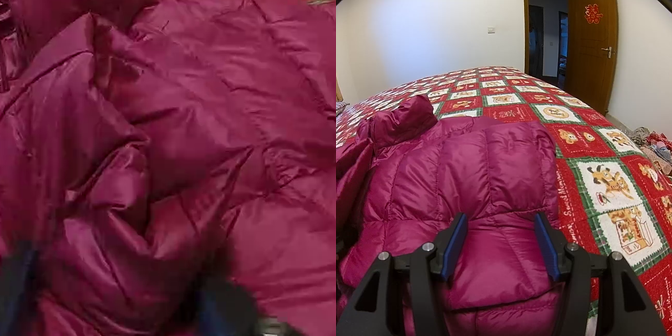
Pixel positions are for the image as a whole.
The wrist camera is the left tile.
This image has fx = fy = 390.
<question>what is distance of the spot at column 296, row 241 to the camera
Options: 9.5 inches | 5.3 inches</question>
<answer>5.3 inches</answer>
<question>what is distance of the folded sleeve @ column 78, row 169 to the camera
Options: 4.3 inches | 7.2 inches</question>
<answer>4.3 inches</answer>
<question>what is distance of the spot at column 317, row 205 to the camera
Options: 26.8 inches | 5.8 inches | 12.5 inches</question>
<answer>5.8 inches</answer>
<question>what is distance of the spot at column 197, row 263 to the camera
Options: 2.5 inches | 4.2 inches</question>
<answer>4.2 inches</answer>
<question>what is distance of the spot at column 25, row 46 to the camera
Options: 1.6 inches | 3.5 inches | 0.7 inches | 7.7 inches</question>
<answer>7.7 inches</answer>
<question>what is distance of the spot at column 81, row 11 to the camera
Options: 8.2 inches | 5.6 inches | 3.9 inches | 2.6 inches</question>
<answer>8.2 inches</answer>
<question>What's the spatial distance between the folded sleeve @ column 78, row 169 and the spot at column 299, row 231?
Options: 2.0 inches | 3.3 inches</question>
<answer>3.3 inches</answer>
